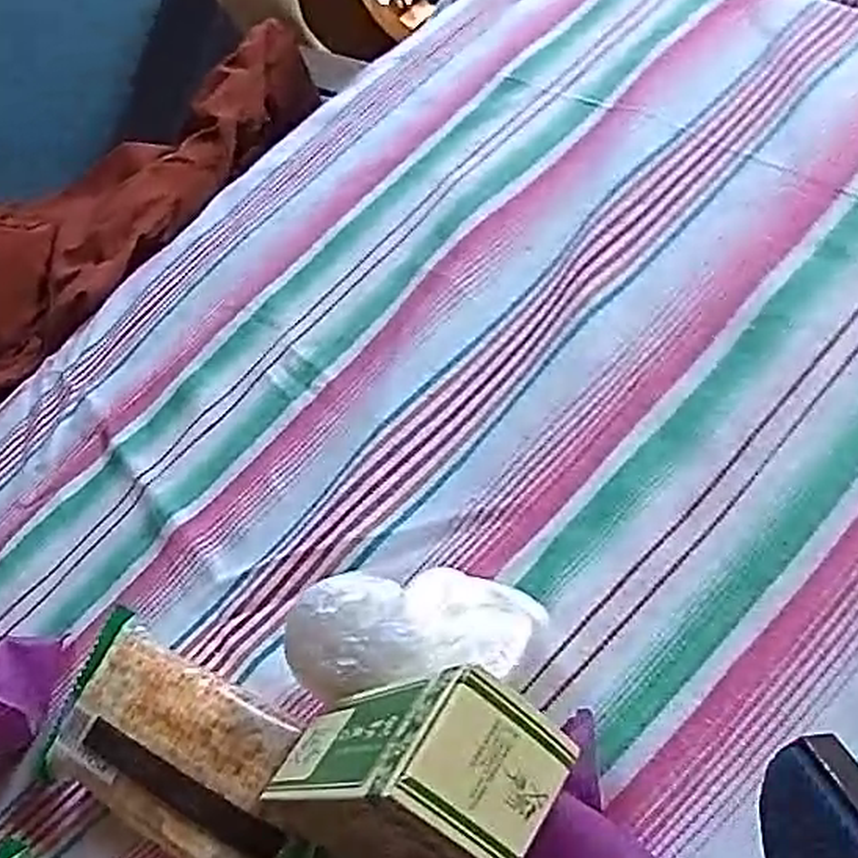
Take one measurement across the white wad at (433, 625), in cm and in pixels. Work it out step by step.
Real size ≈ 6.4 cm
Opposite edges: (282, 647), (544, 610)
Size in the image = √((544 − 282)² + (647 − 610)²) = 265 px
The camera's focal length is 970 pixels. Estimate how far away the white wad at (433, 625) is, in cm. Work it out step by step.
Depth = focal length × real size ÷ size in the image = 970 × 6.4 ÷ 265 = 23.4 cm
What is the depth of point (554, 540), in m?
0.254
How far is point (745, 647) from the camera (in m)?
0.208
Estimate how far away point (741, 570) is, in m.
0.220
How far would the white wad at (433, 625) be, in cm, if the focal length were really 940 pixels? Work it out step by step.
Depth = focal length × real size ÷ size in the image = 940 × 6.4 ÷ 265 = 22.7 cm
